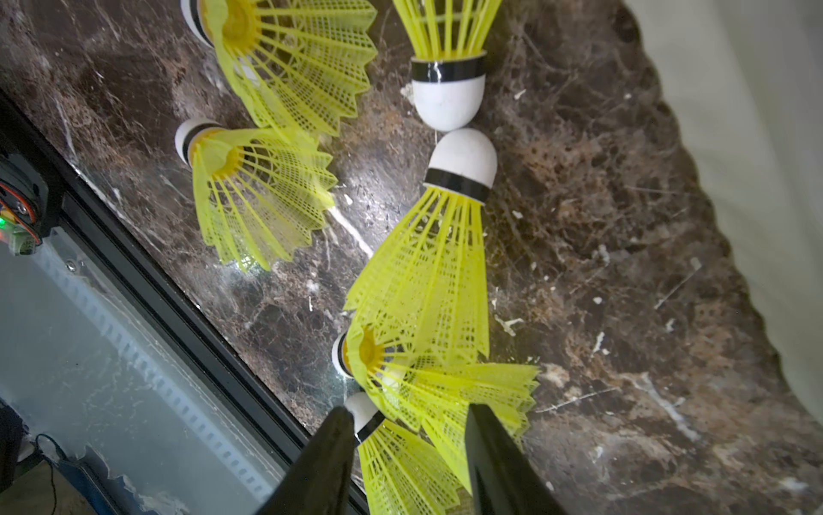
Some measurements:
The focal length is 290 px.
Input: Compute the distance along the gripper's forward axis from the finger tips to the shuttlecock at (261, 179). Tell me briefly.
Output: 10 centimetres ahead.
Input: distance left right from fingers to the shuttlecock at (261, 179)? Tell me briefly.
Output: 9 centimetres to the left.
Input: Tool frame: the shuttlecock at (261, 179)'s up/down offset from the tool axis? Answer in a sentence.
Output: The shuttlecock at (261, 179) is 5 centimetres up.
